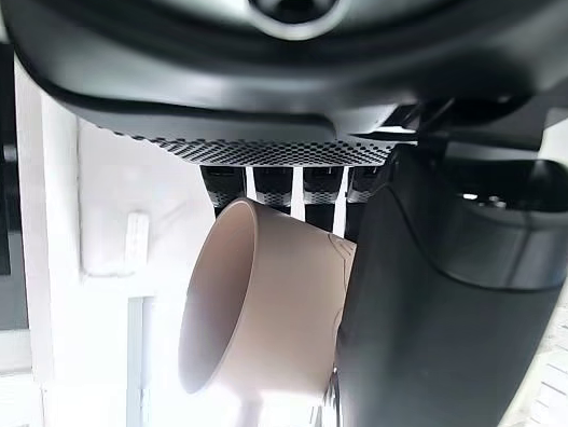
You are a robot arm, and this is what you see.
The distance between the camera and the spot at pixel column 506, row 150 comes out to 5.2 cm.
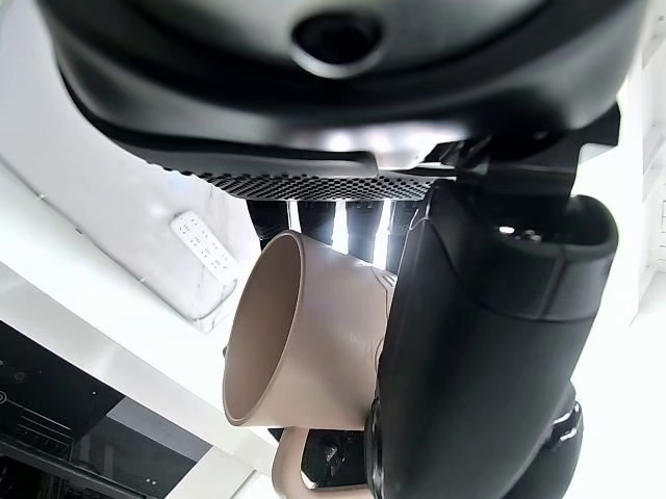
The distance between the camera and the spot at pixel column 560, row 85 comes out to 4.5 cm.
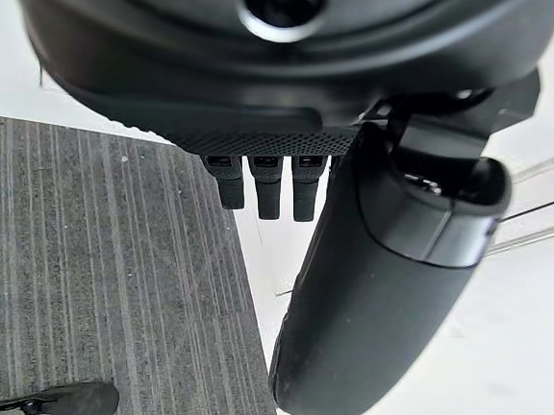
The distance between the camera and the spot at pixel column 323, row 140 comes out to 9.2 cm.
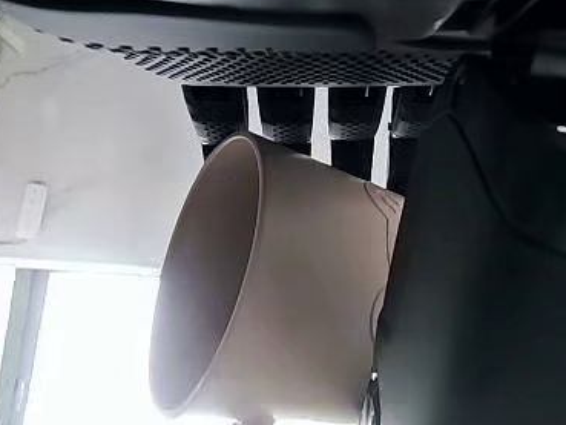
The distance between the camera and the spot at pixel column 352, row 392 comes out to 10.5 cm.
